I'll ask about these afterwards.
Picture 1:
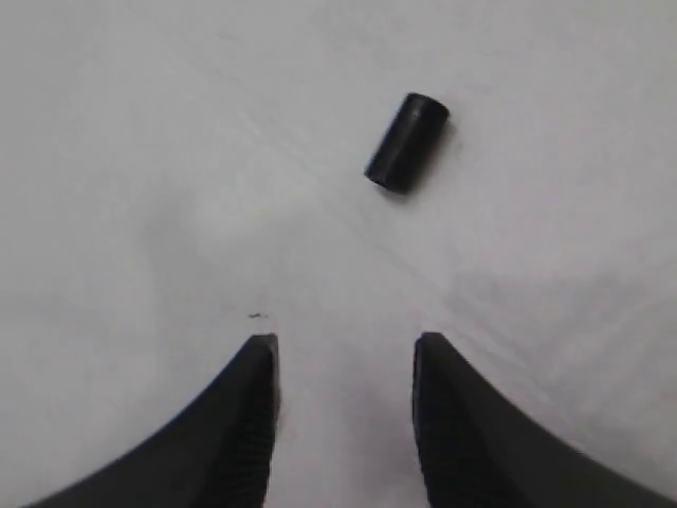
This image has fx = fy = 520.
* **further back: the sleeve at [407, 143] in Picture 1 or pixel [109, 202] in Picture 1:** pixel [109, 202] in Picture 1
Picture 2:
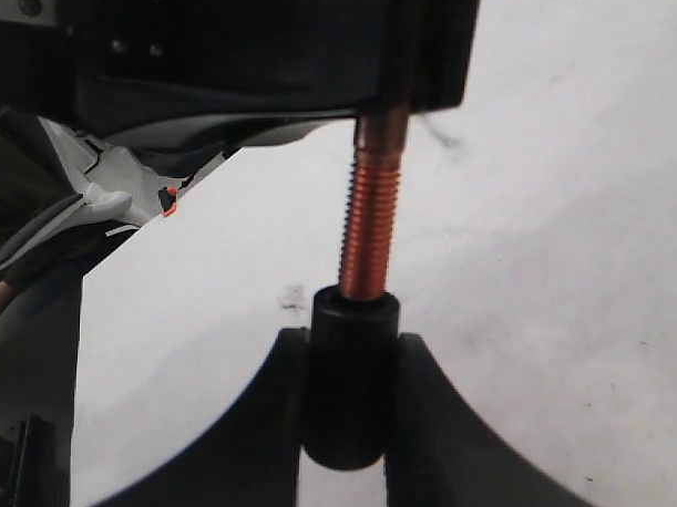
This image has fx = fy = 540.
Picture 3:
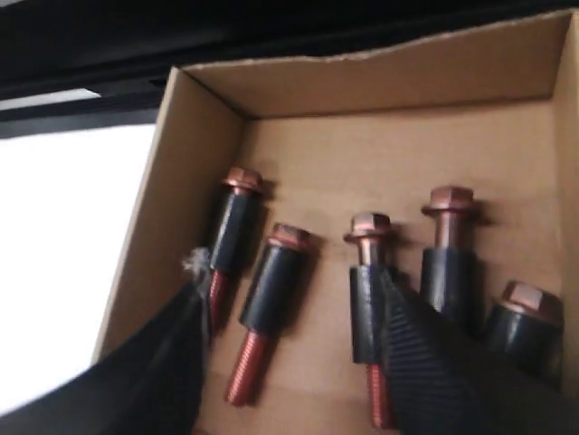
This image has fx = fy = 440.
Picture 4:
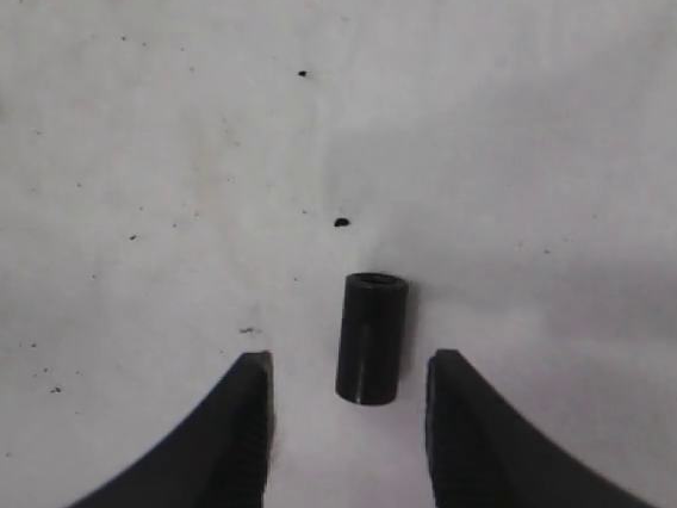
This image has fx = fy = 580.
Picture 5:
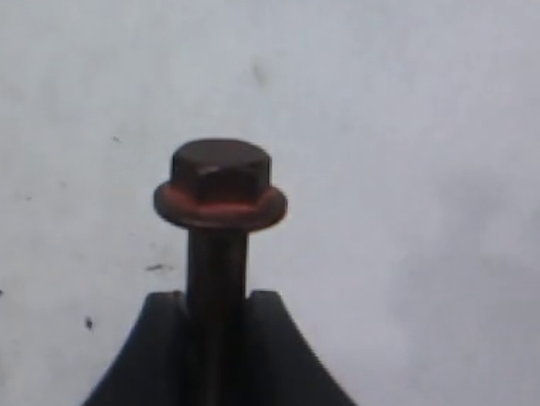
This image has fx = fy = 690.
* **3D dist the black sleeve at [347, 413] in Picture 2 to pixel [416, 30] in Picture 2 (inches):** 2.8
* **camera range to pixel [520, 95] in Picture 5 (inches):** 9.2
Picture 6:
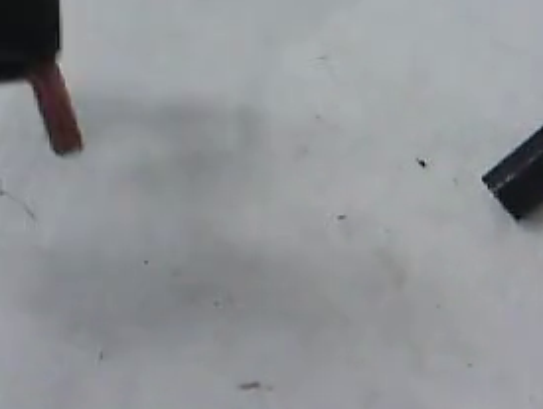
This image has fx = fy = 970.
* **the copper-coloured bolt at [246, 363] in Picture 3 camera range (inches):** 6.9
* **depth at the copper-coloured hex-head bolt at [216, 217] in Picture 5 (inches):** 3.8
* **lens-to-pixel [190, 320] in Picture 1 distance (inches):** 8.5
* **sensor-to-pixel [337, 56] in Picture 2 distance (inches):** 3.2
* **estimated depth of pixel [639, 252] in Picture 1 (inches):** 6.6
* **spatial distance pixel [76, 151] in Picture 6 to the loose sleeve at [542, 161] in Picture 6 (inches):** 7.4
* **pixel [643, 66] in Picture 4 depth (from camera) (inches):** 5.9
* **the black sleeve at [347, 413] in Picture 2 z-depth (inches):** 4.2
